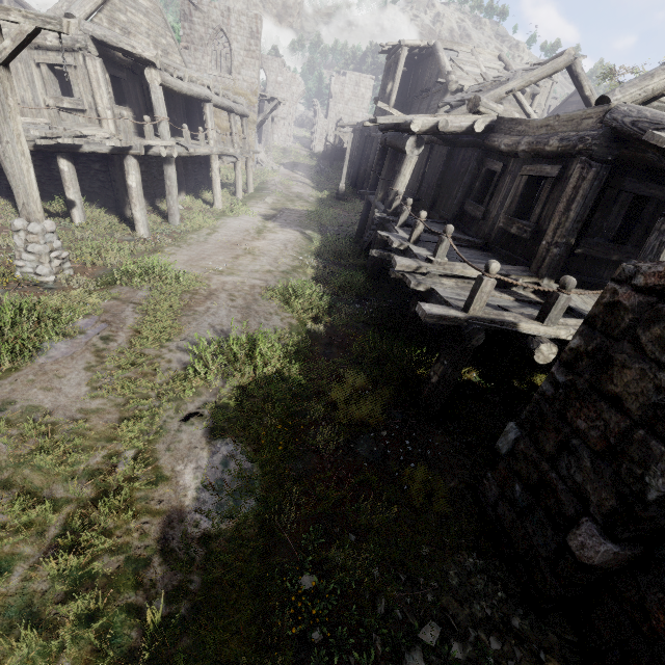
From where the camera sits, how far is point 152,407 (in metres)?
4.50

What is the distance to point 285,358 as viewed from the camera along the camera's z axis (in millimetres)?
5949

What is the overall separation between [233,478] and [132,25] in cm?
1825

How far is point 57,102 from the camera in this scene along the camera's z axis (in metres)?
11.6

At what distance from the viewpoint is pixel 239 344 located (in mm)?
5637

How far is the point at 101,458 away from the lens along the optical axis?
3.74 m

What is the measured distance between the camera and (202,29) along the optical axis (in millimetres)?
25953

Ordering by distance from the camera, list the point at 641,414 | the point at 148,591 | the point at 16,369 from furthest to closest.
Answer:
1. the point at 16,369
2. the point at 148,591
3. the point at 641,414

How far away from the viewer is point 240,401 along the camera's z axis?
16.1 ft

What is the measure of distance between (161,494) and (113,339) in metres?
3.33

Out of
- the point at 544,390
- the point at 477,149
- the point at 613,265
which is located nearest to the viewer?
the point at 544,390

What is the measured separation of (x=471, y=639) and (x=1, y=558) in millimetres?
4127

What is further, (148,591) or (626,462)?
(148,591)

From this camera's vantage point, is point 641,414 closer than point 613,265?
Yes

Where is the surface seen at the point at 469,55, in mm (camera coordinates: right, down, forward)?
(9092, -18426, 22125)

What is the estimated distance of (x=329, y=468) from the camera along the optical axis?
436 centimetres

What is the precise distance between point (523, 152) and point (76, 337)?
32.9 feet

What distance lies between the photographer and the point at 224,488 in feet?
12.2

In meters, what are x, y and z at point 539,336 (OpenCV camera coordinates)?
(2.96, 0.05, 4.75)

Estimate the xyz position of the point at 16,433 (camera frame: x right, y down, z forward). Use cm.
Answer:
(-351, 113, 369)

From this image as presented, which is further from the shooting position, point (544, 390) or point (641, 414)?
point (544, 390)

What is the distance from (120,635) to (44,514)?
1.41m

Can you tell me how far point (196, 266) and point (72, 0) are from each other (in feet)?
42.5
